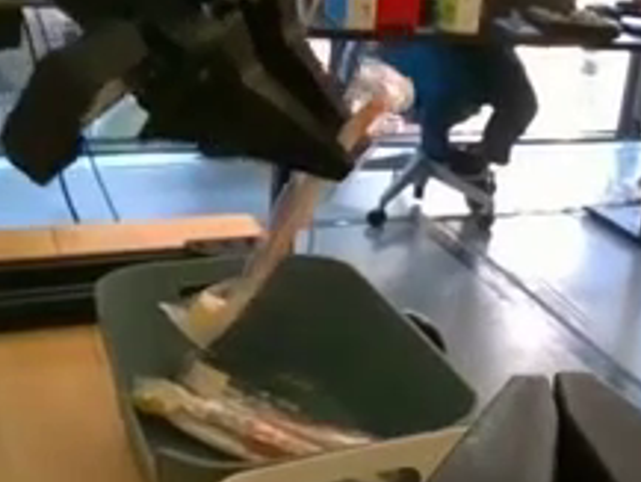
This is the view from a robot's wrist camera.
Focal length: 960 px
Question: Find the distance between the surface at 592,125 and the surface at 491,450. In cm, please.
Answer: 436.7

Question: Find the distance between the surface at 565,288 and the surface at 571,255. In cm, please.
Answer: 27.5

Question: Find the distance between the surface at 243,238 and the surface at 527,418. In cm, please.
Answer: 69.1

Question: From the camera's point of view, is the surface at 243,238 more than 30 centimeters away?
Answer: yes

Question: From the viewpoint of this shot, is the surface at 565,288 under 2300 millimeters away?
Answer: no

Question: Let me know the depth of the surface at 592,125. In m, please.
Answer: 4.233

